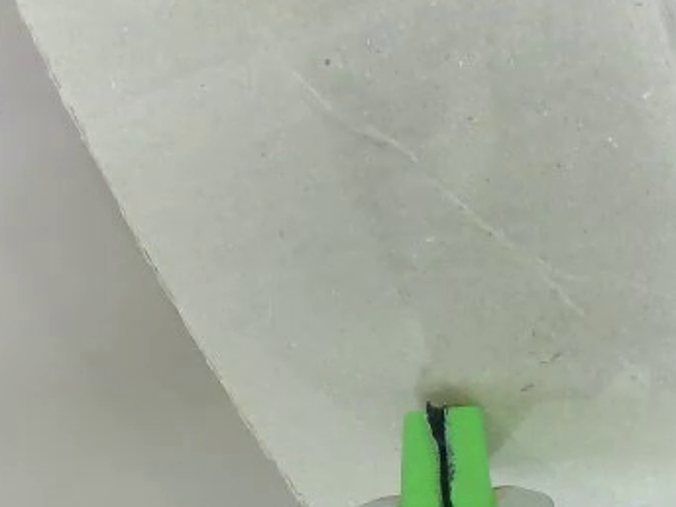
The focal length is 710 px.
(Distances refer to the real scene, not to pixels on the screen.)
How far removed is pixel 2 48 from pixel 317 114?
142 millimetres

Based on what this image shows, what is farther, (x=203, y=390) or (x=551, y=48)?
(x=203, y=390)

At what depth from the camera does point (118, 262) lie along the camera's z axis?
23.1 centimetres

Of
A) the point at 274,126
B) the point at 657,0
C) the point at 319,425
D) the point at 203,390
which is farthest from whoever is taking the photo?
the point at 203,390

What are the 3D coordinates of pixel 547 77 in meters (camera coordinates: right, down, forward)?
(0.031, -0.027, 0.103)

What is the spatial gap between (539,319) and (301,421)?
0.057 metres

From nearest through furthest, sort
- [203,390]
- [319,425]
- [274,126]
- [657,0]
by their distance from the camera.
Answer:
[657,0]
[274,126]
[319,425]
[203,390]

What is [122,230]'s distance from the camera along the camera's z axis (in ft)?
0.744

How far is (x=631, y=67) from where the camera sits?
99 millimetres

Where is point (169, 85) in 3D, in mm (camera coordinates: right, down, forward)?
(-29, -29, 117)

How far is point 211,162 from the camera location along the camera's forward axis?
0.402 feet

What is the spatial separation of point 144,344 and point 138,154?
0.133m

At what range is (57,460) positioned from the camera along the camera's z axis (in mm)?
273

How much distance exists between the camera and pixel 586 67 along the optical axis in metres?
0.101

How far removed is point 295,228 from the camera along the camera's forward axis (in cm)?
12.4

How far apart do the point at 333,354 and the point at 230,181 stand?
3.8cm

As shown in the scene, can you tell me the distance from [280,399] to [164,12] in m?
0.079

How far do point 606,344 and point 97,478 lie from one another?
228 millimetres

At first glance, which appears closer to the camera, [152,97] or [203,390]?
[152,97]

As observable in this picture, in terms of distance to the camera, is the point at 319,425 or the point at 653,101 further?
the point at 319,425

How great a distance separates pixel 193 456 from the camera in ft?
0.870

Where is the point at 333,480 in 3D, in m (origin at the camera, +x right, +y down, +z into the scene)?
(-0.002, 0.051, 0.154)

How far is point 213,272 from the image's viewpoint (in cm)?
13.4
